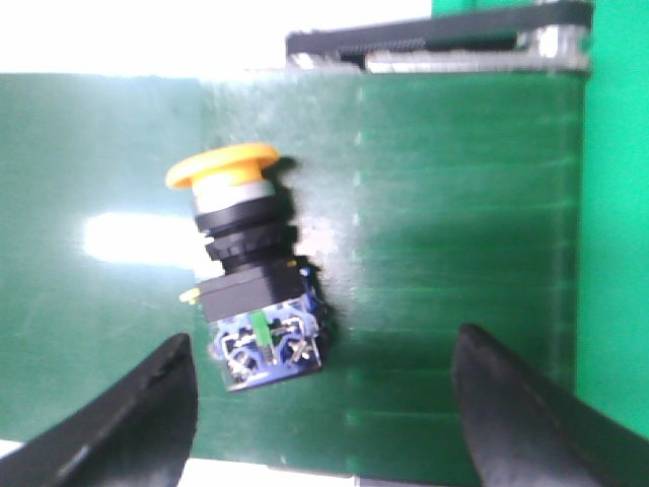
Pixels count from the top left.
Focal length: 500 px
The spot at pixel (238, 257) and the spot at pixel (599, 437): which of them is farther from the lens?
The spot at pixel (238, 257).
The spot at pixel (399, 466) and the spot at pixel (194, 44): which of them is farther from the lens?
The spot at pixel (194, 44).
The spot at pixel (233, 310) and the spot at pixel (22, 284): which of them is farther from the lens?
The spot at pixel (22, 284).
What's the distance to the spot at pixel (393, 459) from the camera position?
185 mm.
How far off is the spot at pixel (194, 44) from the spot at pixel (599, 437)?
223 mm.
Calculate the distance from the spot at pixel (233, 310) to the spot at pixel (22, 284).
101 mm.
